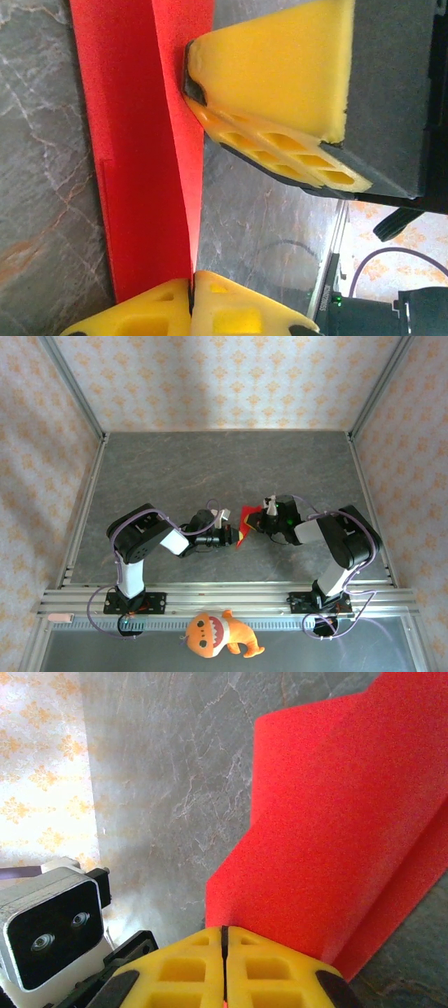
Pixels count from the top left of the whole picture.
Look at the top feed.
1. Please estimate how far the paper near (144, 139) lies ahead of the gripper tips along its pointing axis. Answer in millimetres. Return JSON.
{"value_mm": 14}
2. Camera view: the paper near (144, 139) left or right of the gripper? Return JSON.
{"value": "left"}
